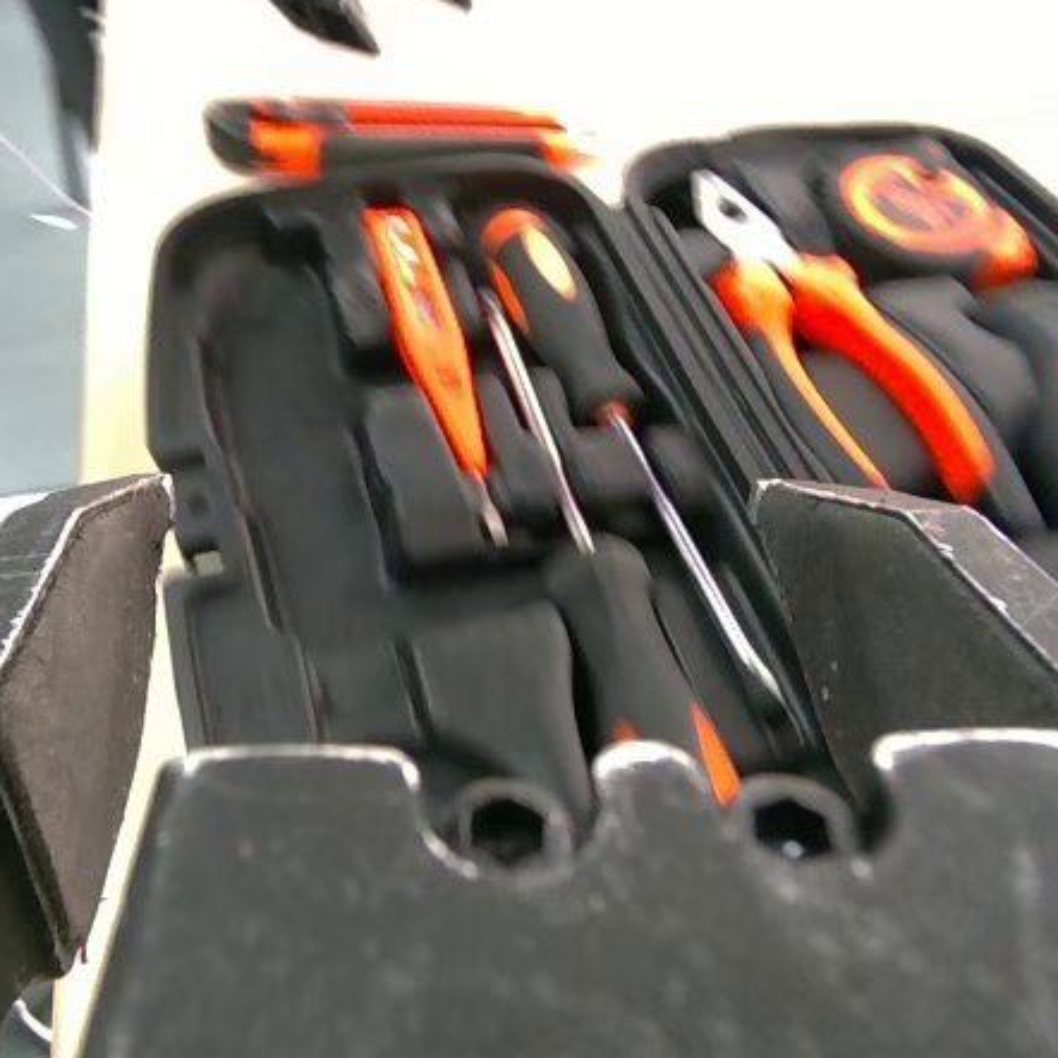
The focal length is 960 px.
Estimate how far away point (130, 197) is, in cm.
34.0
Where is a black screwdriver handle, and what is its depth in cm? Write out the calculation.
Pixel: (539, 281)
Edge pixels: (522, 332), (591, 298)
Size in the image = √((591 - 522)² + (332 - 298)²) = 77 px
True size ≈ 2.2 cm
Distance from the camera = focal length · true size / size in the image = 960 · 2.2 / 77 = 27.4 cm
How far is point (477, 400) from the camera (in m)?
0.254
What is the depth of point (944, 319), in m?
0.270
